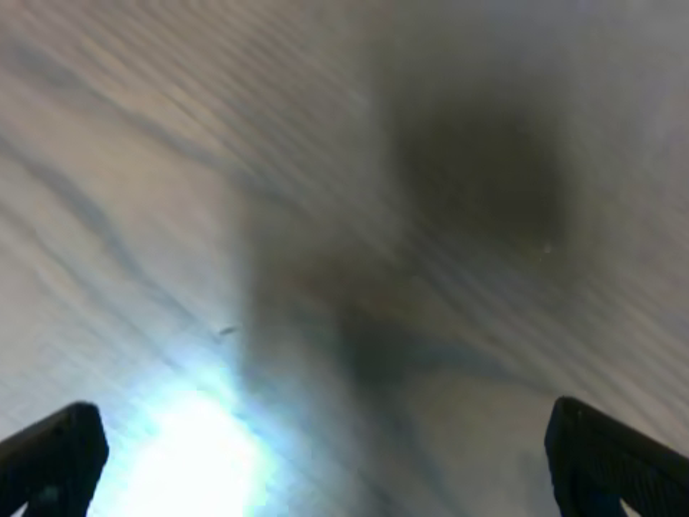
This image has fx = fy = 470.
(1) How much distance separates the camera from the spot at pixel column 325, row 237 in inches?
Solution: 7.7 inches
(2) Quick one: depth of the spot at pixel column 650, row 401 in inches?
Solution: 7.9 inches
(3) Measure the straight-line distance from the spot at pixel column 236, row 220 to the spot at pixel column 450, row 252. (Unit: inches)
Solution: 3.6 inches
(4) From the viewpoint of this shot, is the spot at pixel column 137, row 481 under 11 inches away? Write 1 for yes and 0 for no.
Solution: 1
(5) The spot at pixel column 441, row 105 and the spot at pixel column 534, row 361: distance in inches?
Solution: 4.6 inches
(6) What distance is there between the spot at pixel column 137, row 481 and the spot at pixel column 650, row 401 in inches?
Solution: 8.3 inches
